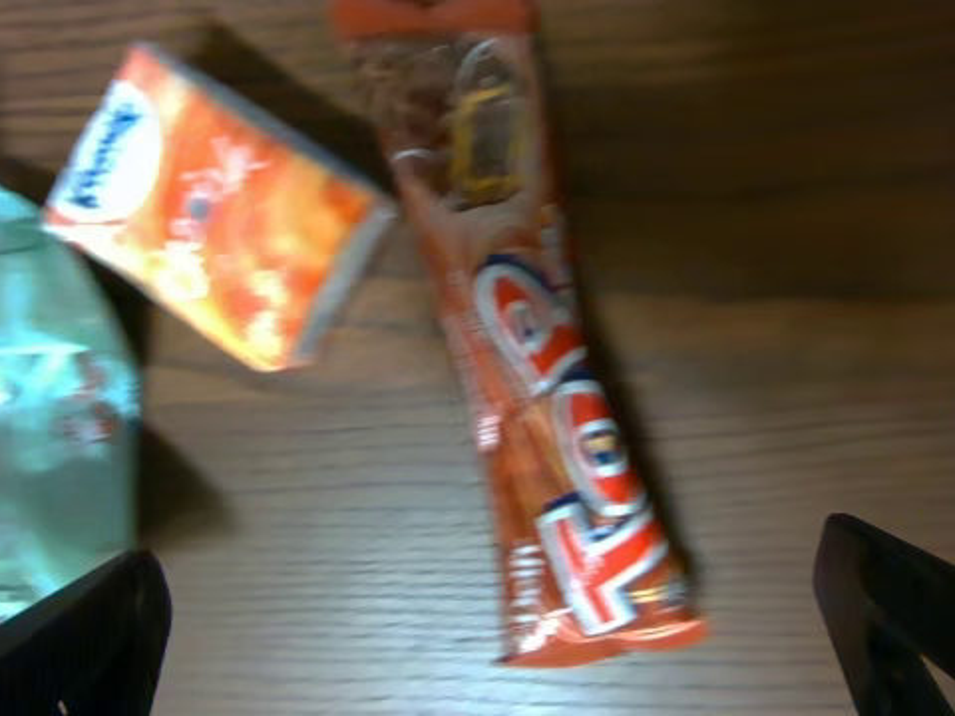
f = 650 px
Shift the hand to face the orange foil-wrapped snack bar @ (201, 197): how much over and up or down? No need to be exact. Write numbers in words.

six centimetres left; four centimetres up

Do you know how far the fingertips are from the mint-green packet @ (20, 390)? No need to be exact. Write numbers in words.

thirteen centimetres

please estimate depth for the orange foil-wrapped snack bar @ (201, 197)
No need to be exact. Write numbers in words.

fifteen centimetres

